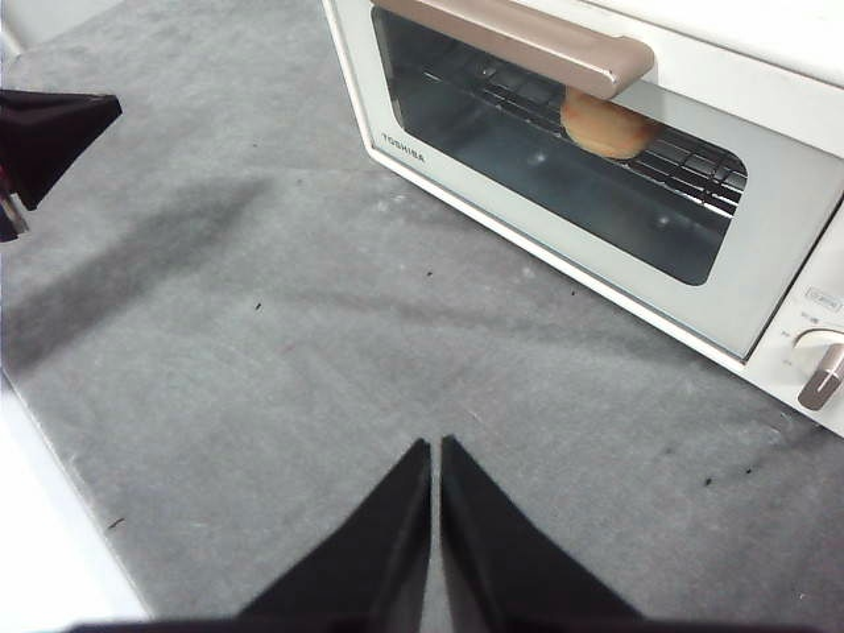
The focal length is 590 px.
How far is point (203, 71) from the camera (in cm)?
59.3
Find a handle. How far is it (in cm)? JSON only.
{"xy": [594, 62], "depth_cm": 22.1}
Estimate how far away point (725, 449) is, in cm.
32.5
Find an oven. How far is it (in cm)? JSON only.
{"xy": [693, 211], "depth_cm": 38.6}
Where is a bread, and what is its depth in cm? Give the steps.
Pixel: (604, 128)
Endpoints: (560, 111), (646, 145)
Size in the image = √((646 − 560)² + (145 − 111)²) = 92 px
True size ≈ 4.6 cm
Depth = focal length × true size ÷ size in the image = 590 × 4.6 ÷ 92 = 29.5 cm
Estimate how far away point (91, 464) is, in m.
0.366
